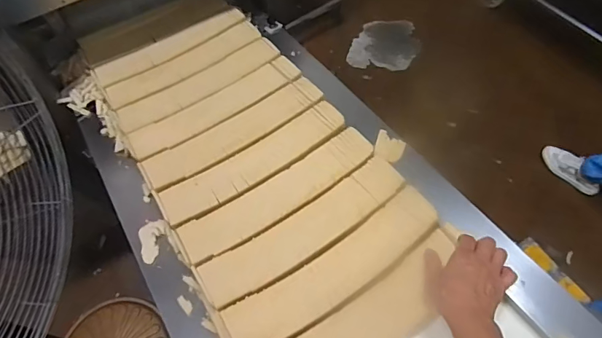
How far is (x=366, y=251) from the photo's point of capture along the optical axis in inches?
24.85

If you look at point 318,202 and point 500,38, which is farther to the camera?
point 500,38

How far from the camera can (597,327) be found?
585 mm

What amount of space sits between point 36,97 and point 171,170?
279 millimetres

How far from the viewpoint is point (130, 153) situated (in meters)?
0.837

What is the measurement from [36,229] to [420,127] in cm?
171.5

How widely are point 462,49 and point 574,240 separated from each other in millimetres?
1247

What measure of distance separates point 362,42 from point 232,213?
184.9 cm

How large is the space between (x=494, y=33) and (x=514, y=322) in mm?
2333

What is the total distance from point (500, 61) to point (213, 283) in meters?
2.340

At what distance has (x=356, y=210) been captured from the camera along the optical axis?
2.225 feet

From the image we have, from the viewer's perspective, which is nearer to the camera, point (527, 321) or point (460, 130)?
point (527, 321)

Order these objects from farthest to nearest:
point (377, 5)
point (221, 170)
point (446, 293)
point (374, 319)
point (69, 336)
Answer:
point (377, 5)
point (69, 336)
point (221, 170)
point (374, 319)
point (446, 293)

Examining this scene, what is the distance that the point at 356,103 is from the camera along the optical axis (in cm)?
86.8

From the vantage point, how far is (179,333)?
0.637m

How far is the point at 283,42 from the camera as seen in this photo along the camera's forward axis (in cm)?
102.1

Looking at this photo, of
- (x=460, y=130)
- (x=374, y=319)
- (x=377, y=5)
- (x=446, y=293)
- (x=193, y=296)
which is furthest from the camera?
(x=377, y=5)

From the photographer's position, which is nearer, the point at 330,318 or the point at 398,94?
the point at 330,318

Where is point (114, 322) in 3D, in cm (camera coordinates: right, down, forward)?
(-70.5, 58.1, 153.4)

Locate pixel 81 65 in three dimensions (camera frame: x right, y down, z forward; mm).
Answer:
(-527, -247, 971)

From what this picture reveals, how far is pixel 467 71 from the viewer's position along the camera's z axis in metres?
2.345

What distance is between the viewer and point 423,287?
0.581 m

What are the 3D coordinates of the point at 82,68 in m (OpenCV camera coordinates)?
(-0.520, -0.241, 0.966)
